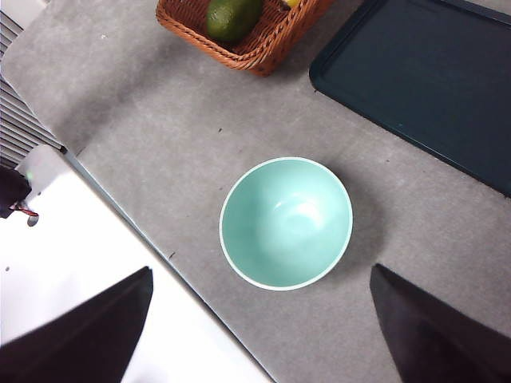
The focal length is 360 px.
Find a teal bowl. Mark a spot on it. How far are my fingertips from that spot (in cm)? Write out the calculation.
Where the fingertips would meet: pixel (264, 276), depth: about 12.3 cm
Teal bowl: pixel (286, 223), depth: about 36.4 cm
Ahead = object depth - fingertip depth = 36.4 - 12.3 = 24.1 cm
Right of the fingertips: about 2.4 cm
Down from the fingertips: about 0.3 cm
Total distance = sqrt(ahead^2 + right^2 + down^2) = sqrt(24.1^2 + 2.4^2 + 0.3^2) = 24.2 cm
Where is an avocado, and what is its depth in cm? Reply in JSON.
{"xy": [231, 15], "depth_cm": 41.7}
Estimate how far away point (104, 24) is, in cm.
58.7
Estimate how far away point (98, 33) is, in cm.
58.4
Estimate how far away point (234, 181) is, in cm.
40.7
